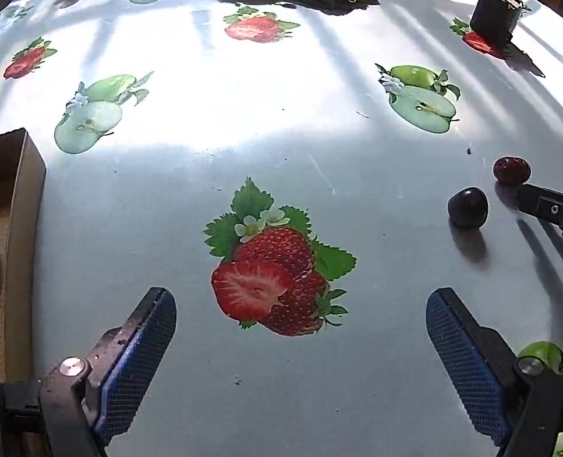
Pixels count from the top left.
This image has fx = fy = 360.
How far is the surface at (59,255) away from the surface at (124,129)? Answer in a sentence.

distance from the surface at (59,255) to the surface at (124,129) is roughly 10.4 centimeters

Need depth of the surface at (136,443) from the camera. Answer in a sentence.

Looking through the camera, the surface at (136,443) is about 13.5 centimeters away.

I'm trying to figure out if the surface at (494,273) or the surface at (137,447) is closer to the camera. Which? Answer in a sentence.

Comparing the surface at (494,273) and the surface at (137,447), the smaller distance from the camera belongs to the surface at (137,447).

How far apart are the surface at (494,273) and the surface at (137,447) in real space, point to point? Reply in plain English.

Straight-line distance, the surface at (494,273) to the surface at (137,447): 21.2 centimeters.

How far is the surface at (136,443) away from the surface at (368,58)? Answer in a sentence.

The surface at (136,443) and the surface at (368,58) are 32.9 centimeters apart.

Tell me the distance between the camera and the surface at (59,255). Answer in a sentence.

The surface at (59,255) lies at roughly 18.3 centimeters from the camera.

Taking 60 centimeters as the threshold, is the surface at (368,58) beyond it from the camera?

No.

